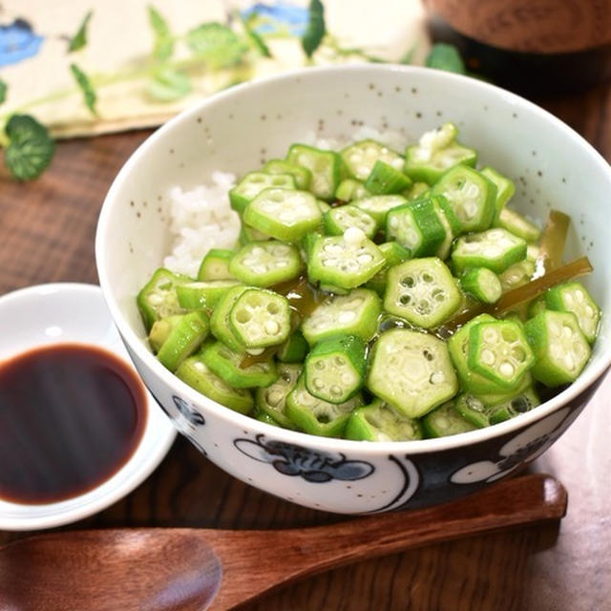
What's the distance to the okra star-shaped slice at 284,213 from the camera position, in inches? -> I'd say 12.8 in.
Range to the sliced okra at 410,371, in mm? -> Close to 293 mm.
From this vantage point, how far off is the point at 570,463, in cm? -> The point at 570,463 sits about 32.8 cm away.
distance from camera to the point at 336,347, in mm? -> I'd say 294 mm.
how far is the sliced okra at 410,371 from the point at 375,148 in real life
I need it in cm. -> About 8.5 cm, straight-line.
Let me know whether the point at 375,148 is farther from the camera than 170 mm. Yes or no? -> Yes.
